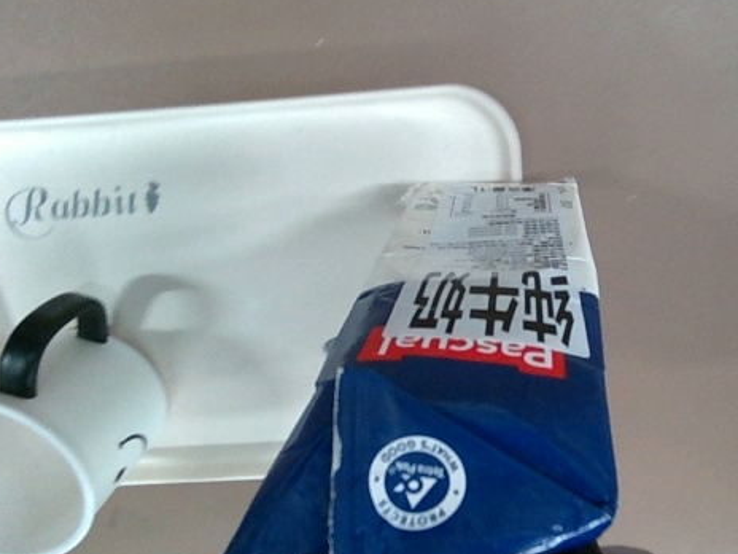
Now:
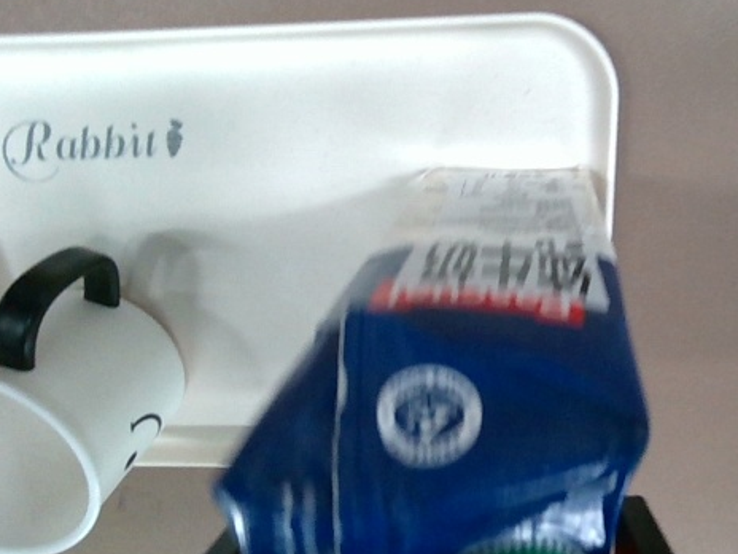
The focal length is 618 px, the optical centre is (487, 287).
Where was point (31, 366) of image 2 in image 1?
[33, 394]
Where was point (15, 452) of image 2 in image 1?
[18, 472]
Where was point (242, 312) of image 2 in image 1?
[215, 343]
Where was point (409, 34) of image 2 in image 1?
[345, 105]
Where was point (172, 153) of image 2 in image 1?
[151, 210]
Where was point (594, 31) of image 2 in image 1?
[495, 96]
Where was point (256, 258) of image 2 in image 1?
[226, 295]
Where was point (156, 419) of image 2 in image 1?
[141, 439]
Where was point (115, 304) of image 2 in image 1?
[104, 341]
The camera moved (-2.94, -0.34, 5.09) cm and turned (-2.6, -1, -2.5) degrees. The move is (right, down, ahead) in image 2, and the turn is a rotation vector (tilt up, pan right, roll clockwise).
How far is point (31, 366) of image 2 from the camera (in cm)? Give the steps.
Match in image 1: (33, 394)
Lens distortion: small
Corrected for the turn = (33, 394) rotated by (2.6, 1, 2.5) degrees = (49, 345)
Disparity in y = 345 - 366 = -21 px
Pixels from centre = 345 - 287 = 58 px
Depth = (focal length * move down - pixels from centre * move ahead) / disparity = (618 * (-0.34) - 58 * 5.09) / (-21) = (-210.12 - 295.22) / (-21) = -505.34 / (-21) = 24.1 cm
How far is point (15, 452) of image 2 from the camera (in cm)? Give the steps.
Match in image 1: (18, 472)
Lens distortion: small
Corrected for the turn = (18, 472) rotated by (2.6, 1, 2.5) degrees = (33, 420)
Disparity in y = 420 - 452 = -32 px
Pixels from centre = 420 - 287 = 133 px
Depth = (focal length * move down - pixels from centre * move ahead) / disparity = (618 * (-0.34) - 133 * 5.09) / (-32) = (-210.12 - 676.97) / (-32) = -887.09 / (-32) = 27.7 cm
